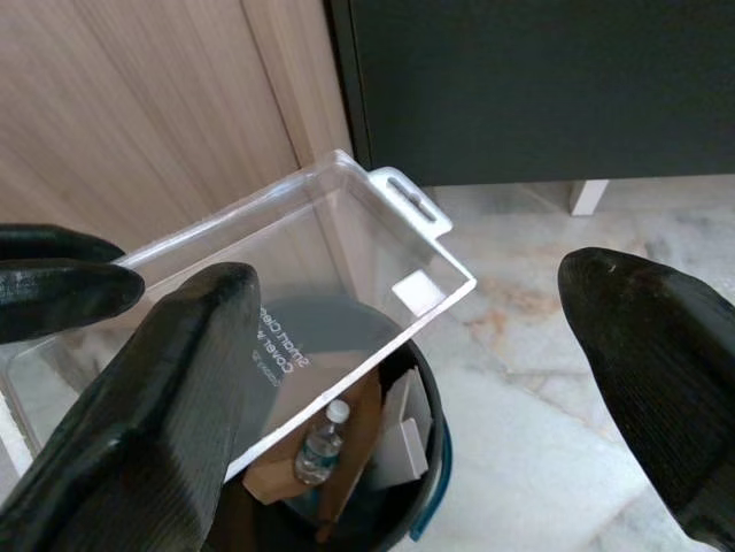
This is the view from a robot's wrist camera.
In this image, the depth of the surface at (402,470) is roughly four hundred seventy-four millimetres.
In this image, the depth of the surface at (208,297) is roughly seventy-five millimetres.
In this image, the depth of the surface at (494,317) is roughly eight hundred five millimetres.
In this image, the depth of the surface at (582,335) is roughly ninety-three millimetres.
